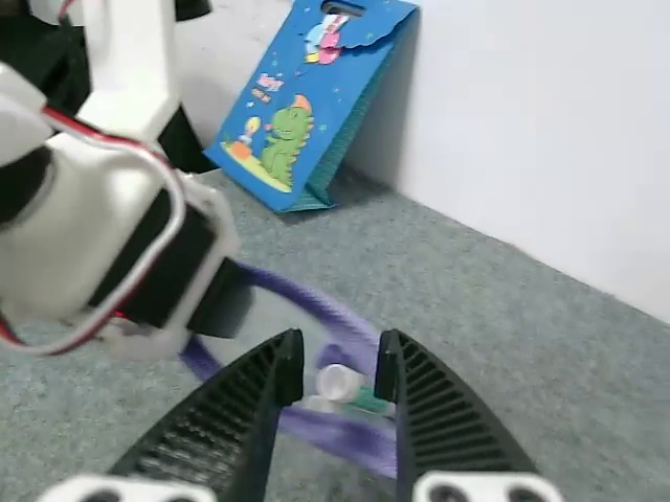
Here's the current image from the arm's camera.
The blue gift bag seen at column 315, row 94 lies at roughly 0.573m from the camera.
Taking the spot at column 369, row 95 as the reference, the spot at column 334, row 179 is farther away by 0.086m.
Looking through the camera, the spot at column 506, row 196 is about 0.508m away.
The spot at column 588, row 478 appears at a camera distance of 0.296m.
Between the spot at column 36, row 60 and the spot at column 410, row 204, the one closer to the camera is the spot at column 410, row 204.
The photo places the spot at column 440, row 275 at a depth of 0.460m.
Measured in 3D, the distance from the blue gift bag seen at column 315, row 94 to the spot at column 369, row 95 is 0.070m.
